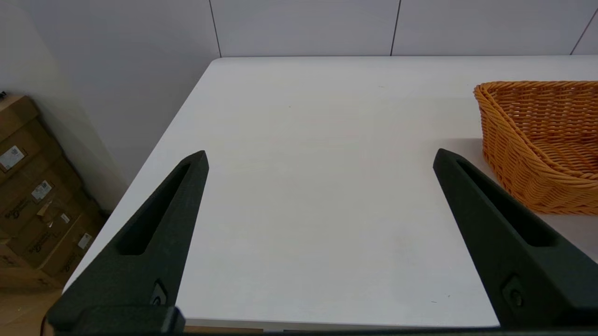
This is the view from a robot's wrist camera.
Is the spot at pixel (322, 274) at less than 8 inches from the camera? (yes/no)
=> no
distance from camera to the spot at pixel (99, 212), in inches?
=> 47.3 inches from the camera.
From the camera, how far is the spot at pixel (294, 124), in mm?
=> 499 millimeters or so.
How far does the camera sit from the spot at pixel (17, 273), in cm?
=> Around 93.2 centimeters.
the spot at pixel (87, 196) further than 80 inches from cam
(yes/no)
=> no
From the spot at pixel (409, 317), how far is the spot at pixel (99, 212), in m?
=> Close to 1.305 meters.
